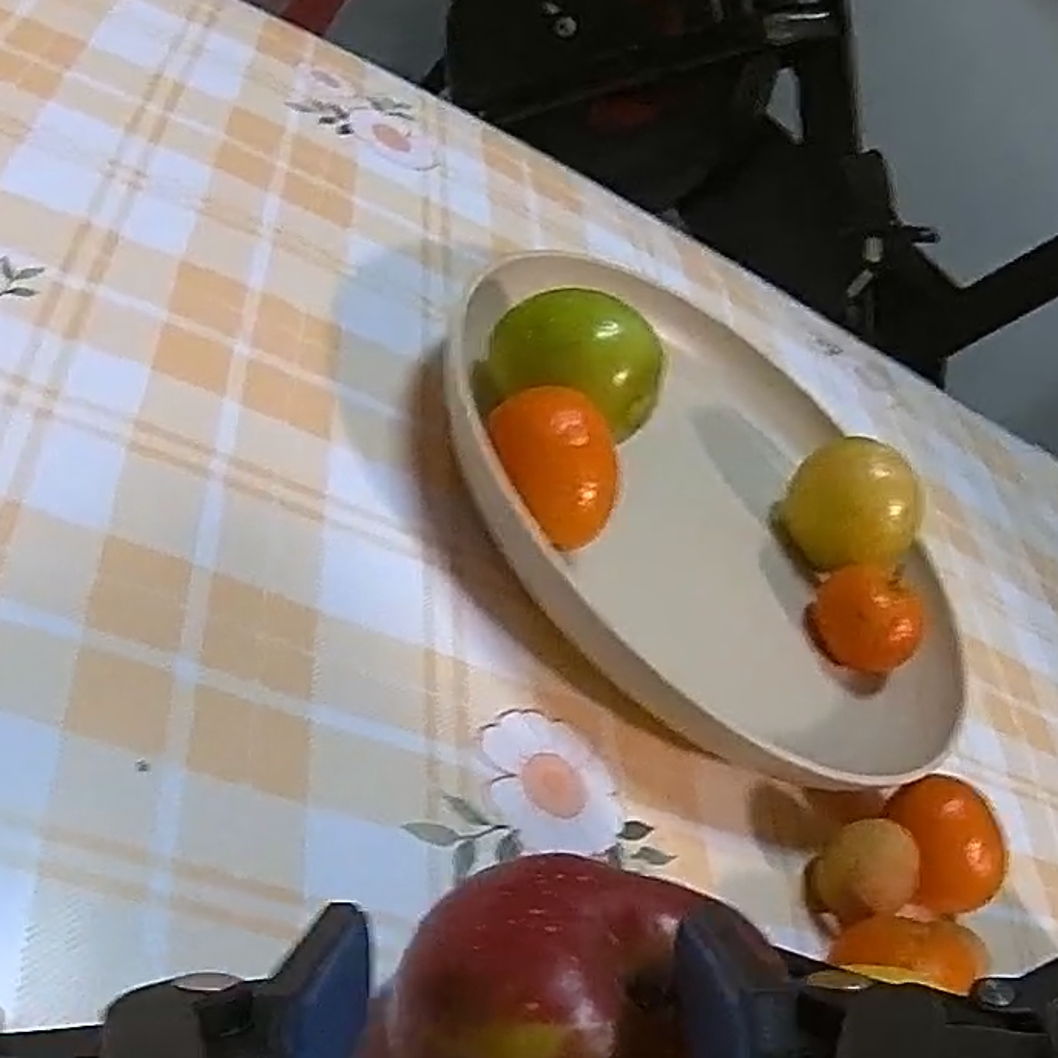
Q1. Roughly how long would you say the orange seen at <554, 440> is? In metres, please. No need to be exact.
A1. 0.04m

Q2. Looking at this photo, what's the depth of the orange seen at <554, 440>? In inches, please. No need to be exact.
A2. 11in

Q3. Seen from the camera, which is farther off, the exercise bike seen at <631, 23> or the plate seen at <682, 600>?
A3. the exercise bike

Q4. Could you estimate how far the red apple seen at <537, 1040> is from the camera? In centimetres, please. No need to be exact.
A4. 15cm

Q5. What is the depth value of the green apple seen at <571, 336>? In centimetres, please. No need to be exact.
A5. 30cm

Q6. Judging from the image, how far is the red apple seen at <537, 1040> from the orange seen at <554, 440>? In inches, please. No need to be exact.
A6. 7in

